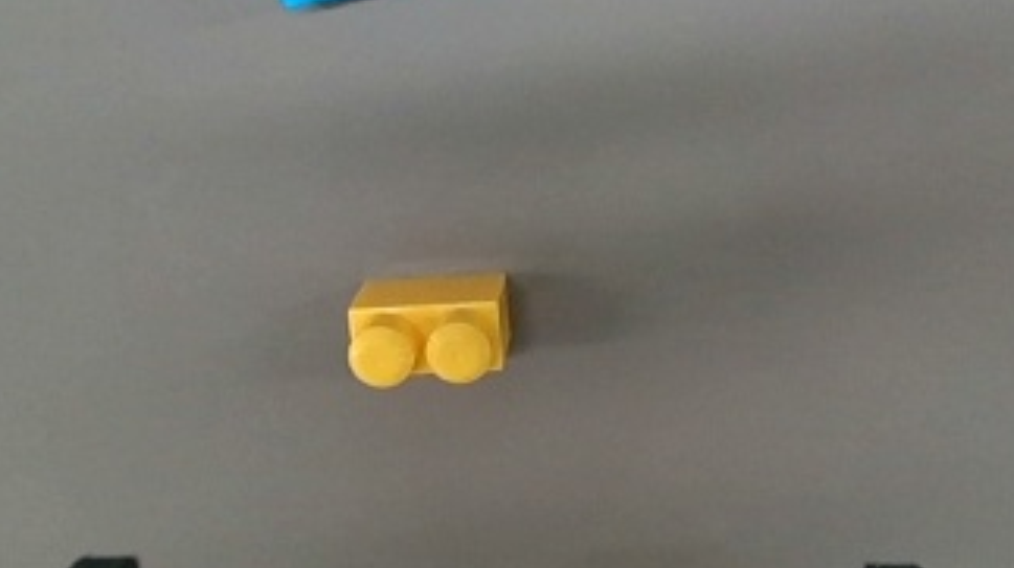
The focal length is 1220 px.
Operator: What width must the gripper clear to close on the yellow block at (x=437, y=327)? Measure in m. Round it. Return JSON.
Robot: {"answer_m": 0.07}
